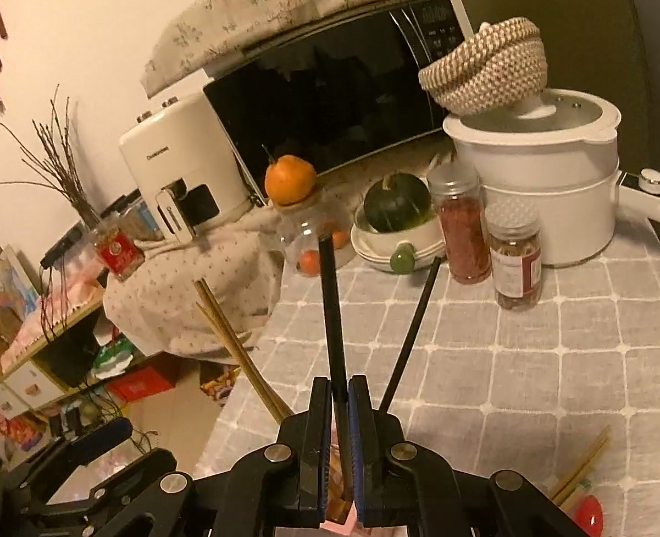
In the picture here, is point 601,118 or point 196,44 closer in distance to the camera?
point 601,118

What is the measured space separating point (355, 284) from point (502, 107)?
0.320 meters

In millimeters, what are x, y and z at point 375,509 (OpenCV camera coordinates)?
(9, 49, 57)

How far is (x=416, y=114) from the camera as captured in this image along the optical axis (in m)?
0.529

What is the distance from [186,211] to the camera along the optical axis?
25.42 inches

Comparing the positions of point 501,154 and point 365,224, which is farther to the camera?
point 365,224

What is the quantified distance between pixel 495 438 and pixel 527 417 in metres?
0.036

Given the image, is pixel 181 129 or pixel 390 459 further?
pixel 181 129

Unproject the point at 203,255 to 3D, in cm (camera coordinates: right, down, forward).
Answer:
(-26.1, -3.1, 66.4)

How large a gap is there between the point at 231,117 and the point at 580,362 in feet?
1.935

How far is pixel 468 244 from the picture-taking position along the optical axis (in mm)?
373

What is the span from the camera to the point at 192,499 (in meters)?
0.056

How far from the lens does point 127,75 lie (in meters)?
0.690

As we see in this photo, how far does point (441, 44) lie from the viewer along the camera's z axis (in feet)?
1.508

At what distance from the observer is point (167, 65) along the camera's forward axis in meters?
0.408

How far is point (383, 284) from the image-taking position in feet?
1.555

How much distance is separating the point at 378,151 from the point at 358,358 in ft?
1.187
